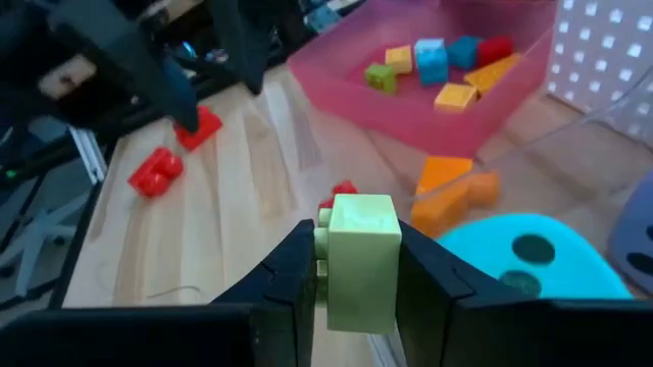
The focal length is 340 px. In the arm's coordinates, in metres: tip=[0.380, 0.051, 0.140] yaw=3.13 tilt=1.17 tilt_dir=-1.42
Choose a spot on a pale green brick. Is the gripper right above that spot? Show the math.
Pale green brick: pixel (361, 259)
Spot straight below the gripper: (357, 238)
Offset right in the picture ≈ 0.004 m
Offset up in the picture ≈ -0.015 m
Picture right, in the arm's axes = (cos(yaw), sin(yaw)) = (cos(3.13), sin(3.13)) = (-1.000, 0.012)
Picture up, in the arm's axes = (-sin(yaw), cos(yaw)) = (-0.012, -1.000)
Move = offset right * picture right + offset up * picture up = 0.004 * (-1.000, 0.012) + (-0.015) * (-0.012, -1.000) = (-0.004, 0.015) m
Goal = tip + move = (0.380, 0.051) + (-0.004, 0.015) = (0.376, 0.066) m
Length of the move = sqrt((-0.004)^2 + 0.015^2) = 0.016 m
Lined up (within 0.02 m)? 0.016 < 0.02, so yes
